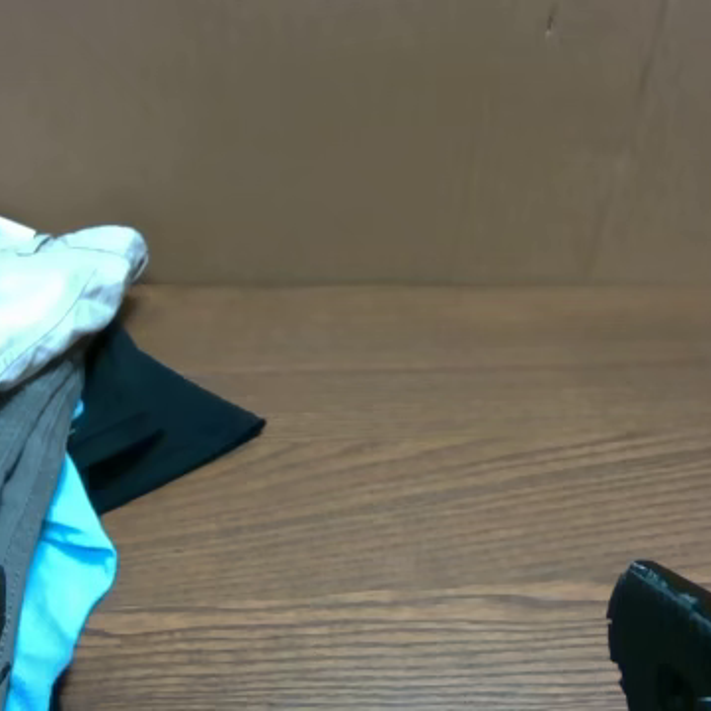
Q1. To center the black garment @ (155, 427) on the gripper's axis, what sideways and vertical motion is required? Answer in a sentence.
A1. To center the black garment @ (155, 427) on the tool axis, the gripper moves 9.9 cm to the left and 14.4 cm down.

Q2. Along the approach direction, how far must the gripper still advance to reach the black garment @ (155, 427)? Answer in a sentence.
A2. The along-axis distance from the fingertips to the black garment @ (155, 427) works out to 27.0 cm.

